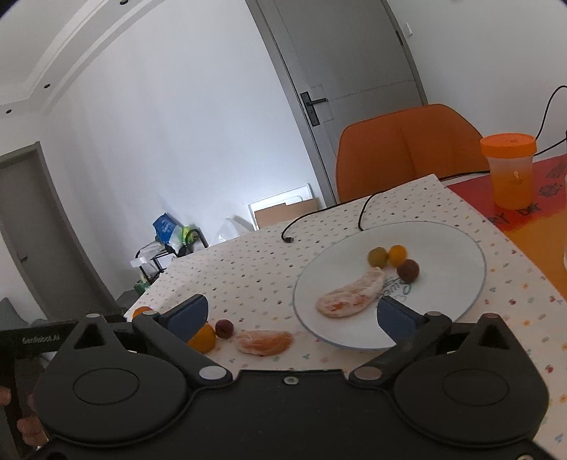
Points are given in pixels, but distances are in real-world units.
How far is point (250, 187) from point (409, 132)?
4.323ft

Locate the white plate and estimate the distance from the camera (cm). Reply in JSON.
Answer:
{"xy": [443, 241], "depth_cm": 27.6}

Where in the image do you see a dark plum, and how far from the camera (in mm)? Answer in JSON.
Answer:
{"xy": [408, 270], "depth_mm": 266}

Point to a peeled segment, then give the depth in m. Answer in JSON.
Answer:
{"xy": [351, 294], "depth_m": 0.266}

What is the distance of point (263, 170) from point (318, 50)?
910 mm

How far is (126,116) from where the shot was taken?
1.688m

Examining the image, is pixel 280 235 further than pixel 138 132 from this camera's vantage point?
No

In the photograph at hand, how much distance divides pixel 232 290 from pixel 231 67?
165.2 centimetres

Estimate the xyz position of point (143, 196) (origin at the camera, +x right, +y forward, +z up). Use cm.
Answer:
(-124.4, 196.4, 32.1)

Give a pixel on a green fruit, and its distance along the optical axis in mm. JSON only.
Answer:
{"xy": [376, 256], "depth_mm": 311}

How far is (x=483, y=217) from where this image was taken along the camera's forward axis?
315mm

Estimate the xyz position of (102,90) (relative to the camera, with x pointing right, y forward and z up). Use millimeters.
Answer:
(-1633, 1589, 1246)

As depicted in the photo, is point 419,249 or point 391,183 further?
point 391,183

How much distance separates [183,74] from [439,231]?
6.366 feet

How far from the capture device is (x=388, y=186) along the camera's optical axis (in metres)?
0.697

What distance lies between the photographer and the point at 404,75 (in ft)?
4.507

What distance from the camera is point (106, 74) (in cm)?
153.0

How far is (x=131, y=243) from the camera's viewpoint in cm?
218.0

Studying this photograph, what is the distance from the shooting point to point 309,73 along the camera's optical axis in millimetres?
1457

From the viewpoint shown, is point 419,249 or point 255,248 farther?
point 255,248

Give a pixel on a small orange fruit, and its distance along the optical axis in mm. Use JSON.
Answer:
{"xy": [397, 255], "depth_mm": 294}

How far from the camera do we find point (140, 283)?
6.732ft
